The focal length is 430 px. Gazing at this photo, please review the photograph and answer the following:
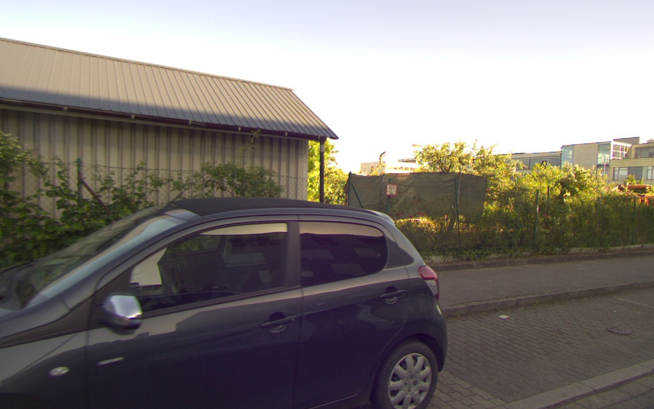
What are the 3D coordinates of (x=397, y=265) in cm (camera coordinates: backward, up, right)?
(-299, -41, 49)

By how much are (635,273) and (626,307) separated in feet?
8.64

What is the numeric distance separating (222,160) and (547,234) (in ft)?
25.5

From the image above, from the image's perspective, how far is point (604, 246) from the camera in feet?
36.3

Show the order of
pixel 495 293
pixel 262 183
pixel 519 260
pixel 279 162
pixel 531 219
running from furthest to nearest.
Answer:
pixel 531 219
pixel 519 260
pixel 279 162
pixel 262 183
pixel 495 293

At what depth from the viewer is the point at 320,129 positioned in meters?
7.44

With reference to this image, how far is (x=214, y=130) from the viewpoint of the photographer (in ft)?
22.7

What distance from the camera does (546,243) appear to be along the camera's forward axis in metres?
9.96

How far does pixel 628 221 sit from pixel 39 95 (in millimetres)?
13658

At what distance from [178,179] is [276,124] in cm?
184

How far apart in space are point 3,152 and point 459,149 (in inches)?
394

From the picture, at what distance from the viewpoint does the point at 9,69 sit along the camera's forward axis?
5879 millimetres

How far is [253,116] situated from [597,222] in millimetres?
9370

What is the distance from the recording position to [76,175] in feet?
18.9

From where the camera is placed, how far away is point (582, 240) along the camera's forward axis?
35.2 feet

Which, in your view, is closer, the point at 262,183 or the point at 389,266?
the point at 389,266

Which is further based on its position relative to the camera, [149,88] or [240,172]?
[149,88]

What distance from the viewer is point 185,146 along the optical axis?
6.72 meters

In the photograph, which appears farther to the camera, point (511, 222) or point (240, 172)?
point (511, 222)

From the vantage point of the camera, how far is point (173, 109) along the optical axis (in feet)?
20.8

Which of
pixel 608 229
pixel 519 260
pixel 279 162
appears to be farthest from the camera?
pixel 608 229

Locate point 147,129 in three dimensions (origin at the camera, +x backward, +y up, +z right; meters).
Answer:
(-6.41, 1.07, -2.65)

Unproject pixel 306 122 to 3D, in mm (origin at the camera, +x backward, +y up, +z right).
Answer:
(-7508, 1366, -357)
